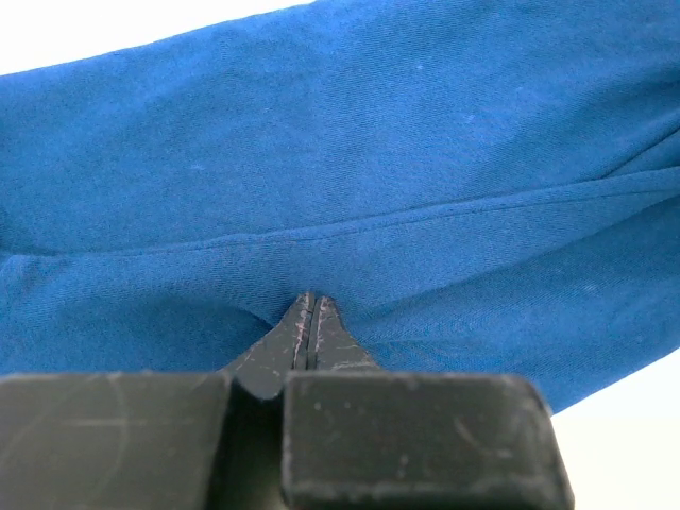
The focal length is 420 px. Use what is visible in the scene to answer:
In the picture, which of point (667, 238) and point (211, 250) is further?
point (667, 238)

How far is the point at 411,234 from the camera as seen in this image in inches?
6.33

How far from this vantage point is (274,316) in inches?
6.09

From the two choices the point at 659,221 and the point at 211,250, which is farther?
the point at 659,221

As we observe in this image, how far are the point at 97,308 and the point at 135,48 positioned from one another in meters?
0.105

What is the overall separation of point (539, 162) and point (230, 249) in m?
0.132

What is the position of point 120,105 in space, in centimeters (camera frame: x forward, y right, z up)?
(16.3, -8.4, 6.1)

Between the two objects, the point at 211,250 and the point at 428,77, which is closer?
the point at 211,250

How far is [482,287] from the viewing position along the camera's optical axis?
6.55 inches

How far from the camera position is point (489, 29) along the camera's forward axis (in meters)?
0.181

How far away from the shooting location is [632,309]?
171 millimetres

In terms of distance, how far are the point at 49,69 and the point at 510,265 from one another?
0.644 feet

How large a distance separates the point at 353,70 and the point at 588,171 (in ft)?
0.355

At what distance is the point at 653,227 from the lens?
178 millimetres

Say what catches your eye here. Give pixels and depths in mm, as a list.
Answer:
- blue cloth (372, 139): 168 mm

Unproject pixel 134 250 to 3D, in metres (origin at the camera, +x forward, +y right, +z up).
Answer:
(0.154, -0.073, 0.003)

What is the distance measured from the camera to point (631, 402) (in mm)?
166

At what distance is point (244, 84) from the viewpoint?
16.8 cm
